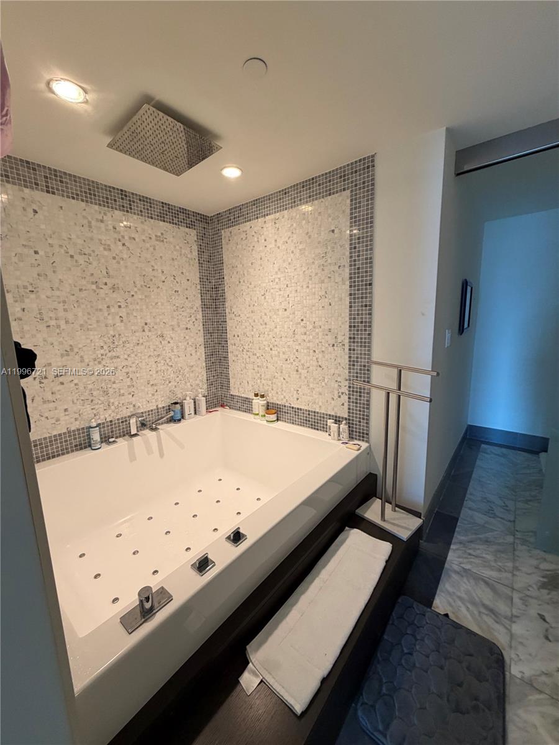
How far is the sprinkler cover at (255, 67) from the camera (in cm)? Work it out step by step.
Endpoints: (242, 67), (268, 67)
Real span ≈ 9.4 cm
Apparent span = 268 − 242 = 26 px
Focal length ≈ 300 px
Distance = focal length × real span / apparent span = 300 × 9.4 / 26 = 108.5 cm
